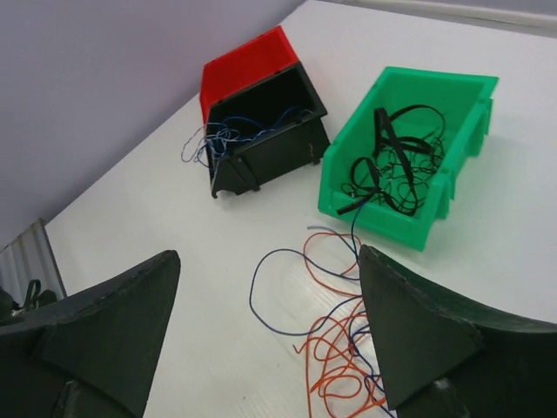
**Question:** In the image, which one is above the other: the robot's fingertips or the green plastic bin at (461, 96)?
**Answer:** The green plastic bin at (461, 96) appears above the robot's fingertips in the image.

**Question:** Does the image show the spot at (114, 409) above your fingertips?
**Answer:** No.

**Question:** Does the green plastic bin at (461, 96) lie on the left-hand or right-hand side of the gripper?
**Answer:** Right, that's it.

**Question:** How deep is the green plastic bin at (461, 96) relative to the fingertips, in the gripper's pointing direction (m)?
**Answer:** 0.237m from the fingertips.

